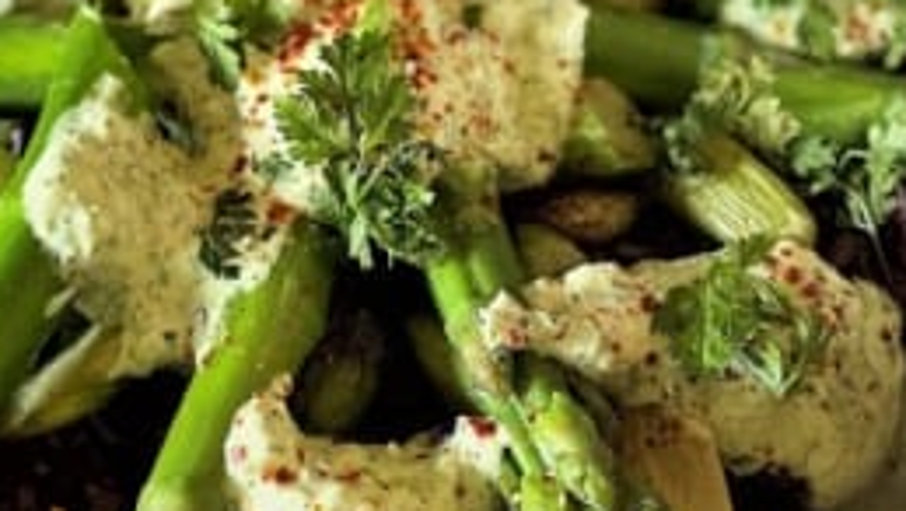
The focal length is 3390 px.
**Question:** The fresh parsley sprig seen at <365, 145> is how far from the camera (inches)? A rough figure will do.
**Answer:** Depth: 16 in.

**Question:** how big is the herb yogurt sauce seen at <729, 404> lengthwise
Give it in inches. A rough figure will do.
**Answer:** Estimated 2 in.

